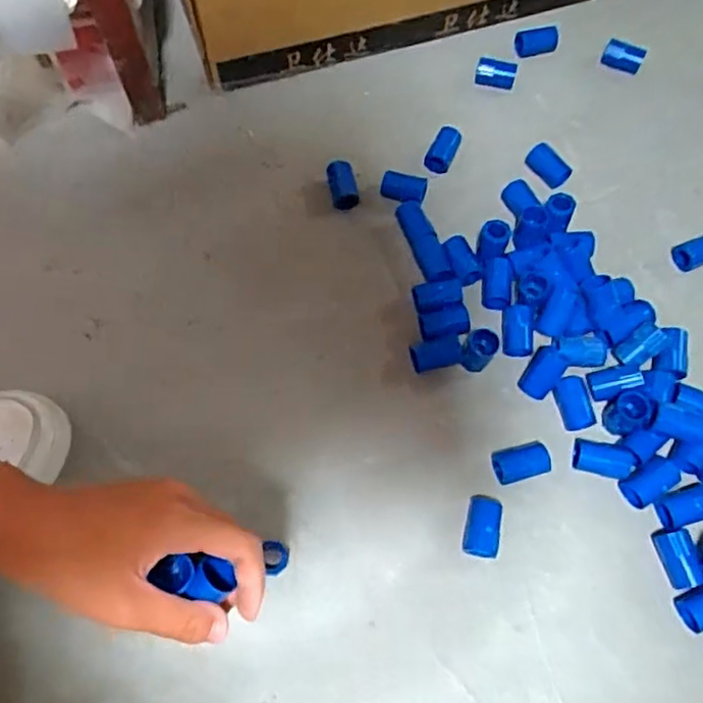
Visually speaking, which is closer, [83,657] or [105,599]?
[105,599]

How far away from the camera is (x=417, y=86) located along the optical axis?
65.3 cm

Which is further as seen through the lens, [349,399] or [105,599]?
[349,399]

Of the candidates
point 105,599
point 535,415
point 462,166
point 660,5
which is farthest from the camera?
point 660,5

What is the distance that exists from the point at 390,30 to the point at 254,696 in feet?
1.94

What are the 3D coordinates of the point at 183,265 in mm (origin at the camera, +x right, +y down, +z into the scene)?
(-144, -74, 576)

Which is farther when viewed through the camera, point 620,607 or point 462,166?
point 462,166

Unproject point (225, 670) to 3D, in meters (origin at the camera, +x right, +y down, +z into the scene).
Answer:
(-0.085, 0.217, 0.455)

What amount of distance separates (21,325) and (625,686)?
53.7 centimetres

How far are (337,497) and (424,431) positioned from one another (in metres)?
0.09

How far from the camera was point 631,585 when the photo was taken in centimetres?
47.6

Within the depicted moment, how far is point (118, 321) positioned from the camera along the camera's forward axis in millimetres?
556

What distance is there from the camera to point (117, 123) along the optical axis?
0.65 meters

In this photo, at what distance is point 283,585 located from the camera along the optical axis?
476mm

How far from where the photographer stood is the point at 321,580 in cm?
47.8

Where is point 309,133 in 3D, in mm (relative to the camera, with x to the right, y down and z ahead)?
(-40, -206, 637)

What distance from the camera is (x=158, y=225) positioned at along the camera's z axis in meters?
0.59

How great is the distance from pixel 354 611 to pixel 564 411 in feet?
0.72

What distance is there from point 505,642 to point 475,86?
1.643 feet

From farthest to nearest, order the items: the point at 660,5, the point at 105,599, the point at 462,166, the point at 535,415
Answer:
the point at 660,5, the point at 462,166, the point at 535,415, the point at 105,599

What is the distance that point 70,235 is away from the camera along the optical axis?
0.58 metres

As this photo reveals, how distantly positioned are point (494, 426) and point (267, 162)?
320 millimetres

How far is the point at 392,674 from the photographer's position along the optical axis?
452mm
